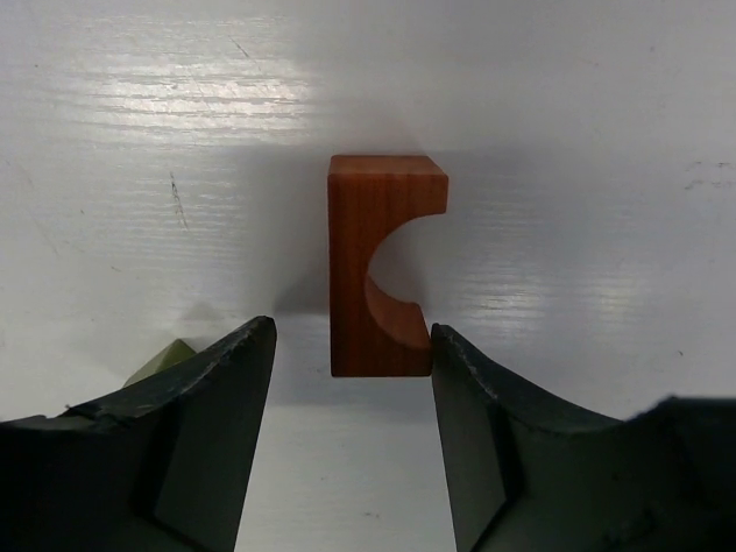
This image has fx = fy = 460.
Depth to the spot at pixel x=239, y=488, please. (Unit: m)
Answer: 0.114 metres.
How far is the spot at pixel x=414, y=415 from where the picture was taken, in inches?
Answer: The camera is 7.1 inches from the spot at pixel x=414, y=415.
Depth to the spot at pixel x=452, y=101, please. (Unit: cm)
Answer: About 13.4 centimetres from the camera.
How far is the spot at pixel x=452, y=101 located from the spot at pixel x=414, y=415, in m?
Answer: About 0.115 metres apart.
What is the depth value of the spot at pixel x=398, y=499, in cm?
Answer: 19.7 centimetres from the camera.
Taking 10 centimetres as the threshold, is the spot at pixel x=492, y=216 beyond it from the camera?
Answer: yes
